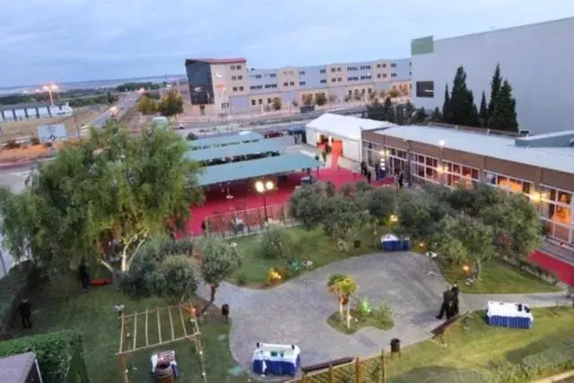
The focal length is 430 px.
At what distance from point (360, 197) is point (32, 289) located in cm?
1337

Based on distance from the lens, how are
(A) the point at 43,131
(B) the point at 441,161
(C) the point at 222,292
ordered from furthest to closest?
1. (A) the point at 43,131
2. (B) the point at 441,161
3. (C) the point at 222,292

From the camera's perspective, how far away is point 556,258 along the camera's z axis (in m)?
16.8

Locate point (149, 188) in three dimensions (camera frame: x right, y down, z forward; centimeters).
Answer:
(-483, -9, 1519)

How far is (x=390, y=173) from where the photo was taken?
30.5 metres

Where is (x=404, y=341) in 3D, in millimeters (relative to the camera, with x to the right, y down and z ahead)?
(3260, 4140, 11953)

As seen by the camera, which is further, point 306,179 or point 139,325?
point 306,179

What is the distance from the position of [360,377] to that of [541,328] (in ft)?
18.9

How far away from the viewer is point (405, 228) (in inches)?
611

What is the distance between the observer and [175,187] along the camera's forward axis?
15875mm

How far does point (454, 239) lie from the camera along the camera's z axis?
13.2 meters

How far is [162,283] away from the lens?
1168 cm

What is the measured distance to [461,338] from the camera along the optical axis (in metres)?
11.8

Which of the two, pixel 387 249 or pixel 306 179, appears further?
pixel 306 179

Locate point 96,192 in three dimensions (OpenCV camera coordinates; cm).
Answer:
(-641, 3, 1455)

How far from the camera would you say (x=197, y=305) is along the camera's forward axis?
47.9 ft

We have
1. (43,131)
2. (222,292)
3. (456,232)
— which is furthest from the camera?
(43,131)

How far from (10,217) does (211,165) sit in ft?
61.9

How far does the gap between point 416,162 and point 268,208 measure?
1051cm

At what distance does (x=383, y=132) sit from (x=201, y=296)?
20218 mm

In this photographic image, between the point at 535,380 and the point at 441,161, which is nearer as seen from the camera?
the point at 535,380

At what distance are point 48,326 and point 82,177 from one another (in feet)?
16.7

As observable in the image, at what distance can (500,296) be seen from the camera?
1402 centimetres
